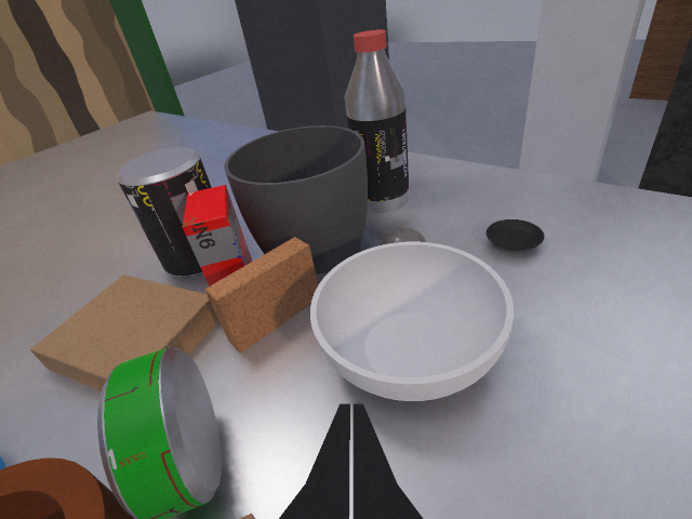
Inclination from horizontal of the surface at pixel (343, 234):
81 degrees
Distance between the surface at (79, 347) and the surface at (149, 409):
16 centimeters
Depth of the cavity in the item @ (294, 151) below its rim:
10 centimeters
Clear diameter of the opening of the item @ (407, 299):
12 centimeters
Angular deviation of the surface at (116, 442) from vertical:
56 degrees
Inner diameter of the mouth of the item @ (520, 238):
5 centimeters
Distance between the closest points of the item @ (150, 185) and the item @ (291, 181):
3 centimeters
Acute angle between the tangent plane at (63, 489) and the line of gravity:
90 degrees
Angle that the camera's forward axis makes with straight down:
53 degrees
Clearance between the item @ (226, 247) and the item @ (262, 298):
2 centimeters
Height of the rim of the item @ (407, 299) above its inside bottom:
5 centimeters
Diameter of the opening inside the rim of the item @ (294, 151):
12 centimeters
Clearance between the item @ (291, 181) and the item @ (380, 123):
2 centimeters
